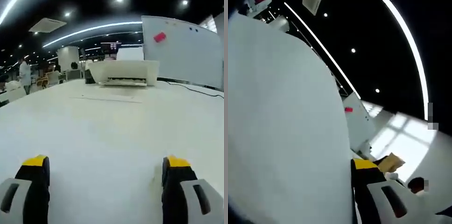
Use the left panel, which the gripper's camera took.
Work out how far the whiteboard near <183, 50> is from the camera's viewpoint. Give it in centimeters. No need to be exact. 67
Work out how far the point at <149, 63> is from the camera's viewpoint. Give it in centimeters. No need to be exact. 51
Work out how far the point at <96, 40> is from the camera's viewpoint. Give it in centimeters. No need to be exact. 462
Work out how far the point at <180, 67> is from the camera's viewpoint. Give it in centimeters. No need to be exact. 74
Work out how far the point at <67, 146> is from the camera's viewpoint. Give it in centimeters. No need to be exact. 16
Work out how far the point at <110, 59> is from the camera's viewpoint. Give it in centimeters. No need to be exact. 282
